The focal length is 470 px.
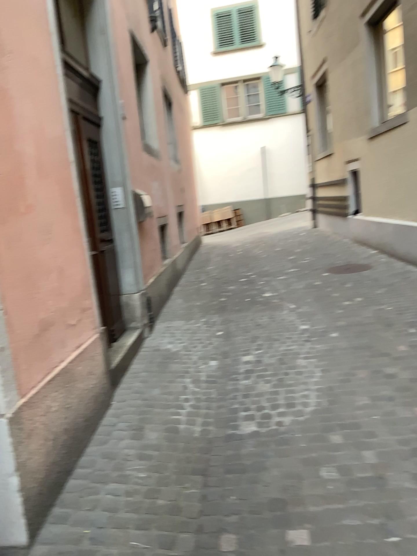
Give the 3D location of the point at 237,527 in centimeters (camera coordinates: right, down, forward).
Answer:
(12, 112, 207)

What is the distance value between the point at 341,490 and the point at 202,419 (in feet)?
3.43

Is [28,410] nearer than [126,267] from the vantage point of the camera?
Yes

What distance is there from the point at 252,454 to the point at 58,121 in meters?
2.21

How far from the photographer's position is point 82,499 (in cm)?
227

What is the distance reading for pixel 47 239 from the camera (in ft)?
8.07

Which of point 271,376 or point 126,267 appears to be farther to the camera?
point 126,267

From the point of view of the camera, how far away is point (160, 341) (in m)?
4.48

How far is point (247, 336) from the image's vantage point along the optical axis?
14.8 feet

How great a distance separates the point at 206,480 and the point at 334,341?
2.10 metres

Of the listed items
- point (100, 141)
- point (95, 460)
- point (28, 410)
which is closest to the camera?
point (28, 410)

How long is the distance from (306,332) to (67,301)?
8.32ft

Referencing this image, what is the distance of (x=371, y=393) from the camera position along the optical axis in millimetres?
3096

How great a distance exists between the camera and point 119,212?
14.0ft

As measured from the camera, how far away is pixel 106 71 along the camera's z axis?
4.11 m

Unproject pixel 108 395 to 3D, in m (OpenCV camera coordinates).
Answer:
(-0.71, 0.83, 3.27)

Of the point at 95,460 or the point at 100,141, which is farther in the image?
the point at 100,141

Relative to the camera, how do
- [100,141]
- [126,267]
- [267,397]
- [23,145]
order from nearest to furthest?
1. [23,145]
2. [267,397]
3. [100,141]
4. [126,267]

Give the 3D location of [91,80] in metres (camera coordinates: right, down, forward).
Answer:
(-1.00, -1.65, 3.93)

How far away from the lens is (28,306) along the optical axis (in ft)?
7.11

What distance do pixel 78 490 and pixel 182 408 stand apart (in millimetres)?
971

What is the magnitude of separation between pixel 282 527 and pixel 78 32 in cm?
416

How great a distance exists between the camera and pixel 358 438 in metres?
2.60
